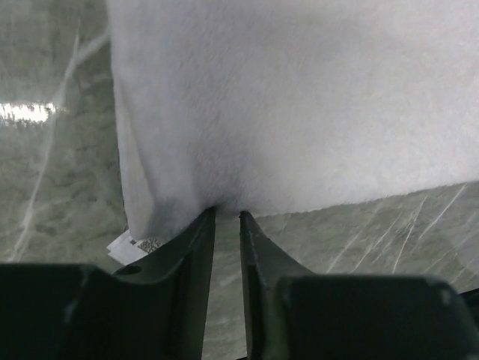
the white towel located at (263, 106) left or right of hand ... right
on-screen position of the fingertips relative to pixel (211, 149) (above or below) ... below
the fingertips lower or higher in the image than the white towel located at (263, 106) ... lower
